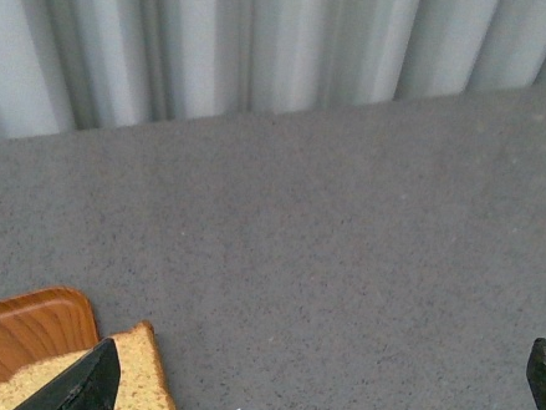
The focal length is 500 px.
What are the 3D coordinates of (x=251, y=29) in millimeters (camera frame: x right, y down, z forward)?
(-26, -220, 639)

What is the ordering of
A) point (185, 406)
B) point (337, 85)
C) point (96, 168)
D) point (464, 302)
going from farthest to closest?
1. point (337, 85)
2. point (96, 168)
3. point (464, 302)
4. point (185, 406)

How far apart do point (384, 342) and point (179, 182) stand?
27.7 centimetres

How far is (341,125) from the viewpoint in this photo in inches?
26.04

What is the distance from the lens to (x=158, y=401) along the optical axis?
320 mm

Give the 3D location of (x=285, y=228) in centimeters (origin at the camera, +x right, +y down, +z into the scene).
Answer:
(1.3, 2.4, 50.2)

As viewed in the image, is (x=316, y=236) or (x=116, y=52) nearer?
(x=316, y=236)

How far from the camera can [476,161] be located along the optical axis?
62.0cm

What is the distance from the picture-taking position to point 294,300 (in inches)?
17.07

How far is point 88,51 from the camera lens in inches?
22.97

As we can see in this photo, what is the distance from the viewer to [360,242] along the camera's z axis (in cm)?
49.6

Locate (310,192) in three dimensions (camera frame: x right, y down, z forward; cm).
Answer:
(4.1, -1.3, 54.9)

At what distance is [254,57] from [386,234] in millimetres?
307

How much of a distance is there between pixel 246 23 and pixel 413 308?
1.318 ft

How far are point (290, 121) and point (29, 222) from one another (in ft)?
1.115

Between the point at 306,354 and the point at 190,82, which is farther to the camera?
the point at 190,82

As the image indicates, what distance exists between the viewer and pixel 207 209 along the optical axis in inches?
20.27

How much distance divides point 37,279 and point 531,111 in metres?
0.687

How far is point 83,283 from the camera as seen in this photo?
431mm

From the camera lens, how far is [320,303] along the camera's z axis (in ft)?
1.426

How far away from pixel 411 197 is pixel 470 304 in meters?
0.151

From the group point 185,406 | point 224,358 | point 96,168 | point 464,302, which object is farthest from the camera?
point 96,168

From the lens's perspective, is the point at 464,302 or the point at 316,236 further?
the point at 316,236
